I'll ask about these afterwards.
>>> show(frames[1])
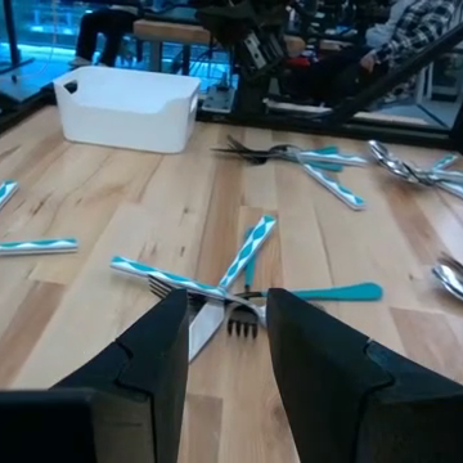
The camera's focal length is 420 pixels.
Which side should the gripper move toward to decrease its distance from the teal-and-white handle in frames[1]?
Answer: left
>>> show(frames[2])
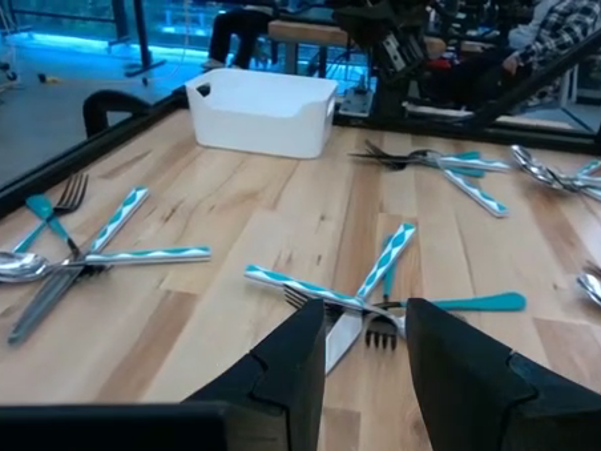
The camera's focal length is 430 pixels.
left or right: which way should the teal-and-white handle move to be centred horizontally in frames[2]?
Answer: right
